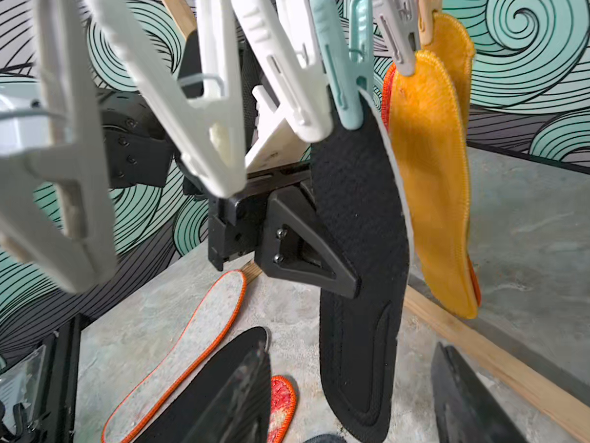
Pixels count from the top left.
Query: What's the vertical misalignment between the gripper heading and the teal peg located at (345, 61), seen in the wrist cam (m)?
Result: up: 0.073
Query: How much space is there between your fingertips and the black insole located at (361, 264) (m)? Leave out the unit.
Result: 0.099
Query: Along the approach axis only, how far from the fingertips to the teal peg located at (345, 61) (m)? Leave out the unit.
Result: 0.095
Query: How far left/right must the TCP travel to sit in line with the teal peg located at (345, 61) (m)?
Result: left: 0.001
